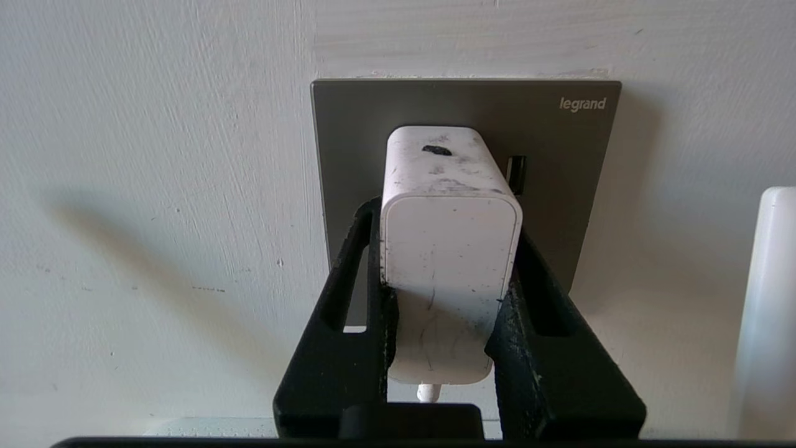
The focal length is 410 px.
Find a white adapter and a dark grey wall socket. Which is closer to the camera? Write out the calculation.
White adapter: at (451, 212), depth: about 8.4 cm
Dark grey wall socket: at (543, 120), depth: about 11.5 cm
Compare the depths: 8.4 < 11.5
Closer: white adapter
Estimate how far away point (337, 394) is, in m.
0.066
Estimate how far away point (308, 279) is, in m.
0.153
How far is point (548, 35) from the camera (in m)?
0.114
